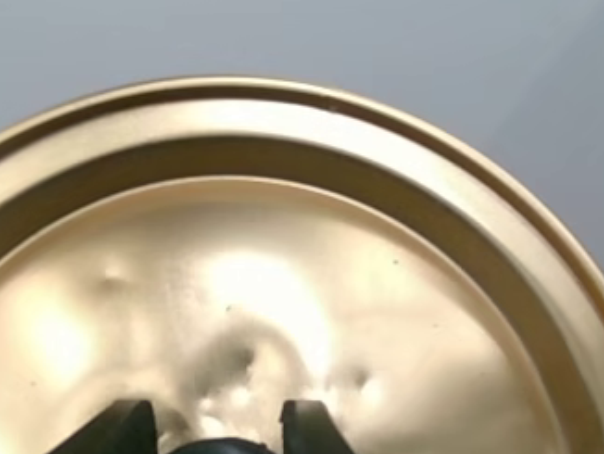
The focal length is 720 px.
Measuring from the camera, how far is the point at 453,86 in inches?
19.58

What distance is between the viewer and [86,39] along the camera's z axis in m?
0.397

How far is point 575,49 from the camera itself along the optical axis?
20.85 inches

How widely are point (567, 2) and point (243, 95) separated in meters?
0.430

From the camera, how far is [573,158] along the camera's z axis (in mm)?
555

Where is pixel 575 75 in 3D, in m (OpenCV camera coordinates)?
(0.201, -0.112, 0.535)

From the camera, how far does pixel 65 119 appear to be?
0.504 ft

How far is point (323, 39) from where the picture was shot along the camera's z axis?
1.482 ft

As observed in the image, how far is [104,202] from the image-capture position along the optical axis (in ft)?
0.514

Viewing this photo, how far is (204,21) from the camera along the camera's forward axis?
419 mm

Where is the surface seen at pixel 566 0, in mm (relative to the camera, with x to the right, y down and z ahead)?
(187, -160, 515)

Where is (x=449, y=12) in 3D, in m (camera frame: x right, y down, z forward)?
(0.097, -0.142, 0.481)

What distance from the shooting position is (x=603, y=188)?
575 mm
